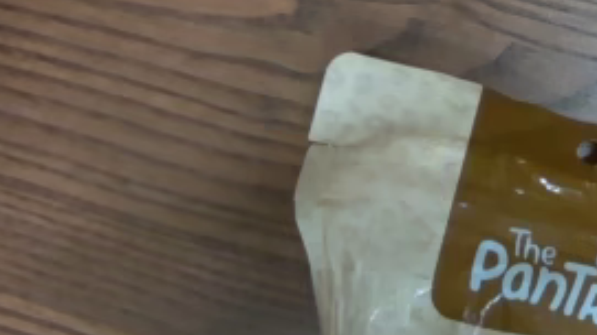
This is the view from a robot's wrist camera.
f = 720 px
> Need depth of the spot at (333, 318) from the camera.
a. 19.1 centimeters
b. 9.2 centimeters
a
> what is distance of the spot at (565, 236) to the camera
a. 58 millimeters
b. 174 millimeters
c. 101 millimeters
b
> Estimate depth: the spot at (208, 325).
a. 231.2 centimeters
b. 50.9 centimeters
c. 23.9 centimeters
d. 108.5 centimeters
c
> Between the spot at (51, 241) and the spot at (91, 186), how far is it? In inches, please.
1.0 inches
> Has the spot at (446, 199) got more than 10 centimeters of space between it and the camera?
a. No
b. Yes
b
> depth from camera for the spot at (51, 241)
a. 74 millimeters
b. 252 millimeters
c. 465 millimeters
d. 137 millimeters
b
